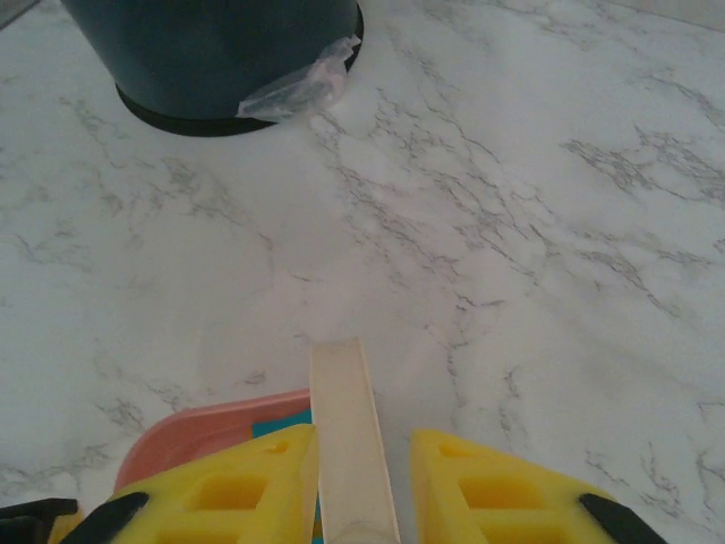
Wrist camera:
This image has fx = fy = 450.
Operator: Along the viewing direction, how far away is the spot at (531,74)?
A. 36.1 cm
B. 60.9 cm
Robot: A.
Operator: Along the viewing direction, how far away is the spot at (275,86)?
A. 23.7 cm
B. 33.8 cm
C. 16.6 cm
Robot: B.
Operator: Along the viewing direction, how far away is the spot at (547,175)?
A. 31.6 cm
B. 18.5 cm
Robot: A.
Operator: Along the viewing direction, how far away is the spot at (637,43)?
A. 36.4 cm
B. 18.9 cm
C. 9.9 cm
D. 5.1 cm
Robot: A.
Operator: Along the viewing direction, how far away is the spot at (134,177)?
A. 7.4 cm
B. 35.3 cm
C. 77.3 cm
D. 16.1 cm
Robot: B.
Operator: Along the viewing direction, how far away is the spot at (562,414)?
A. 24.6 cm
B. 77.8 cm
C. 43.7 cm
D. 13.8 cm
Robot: A.
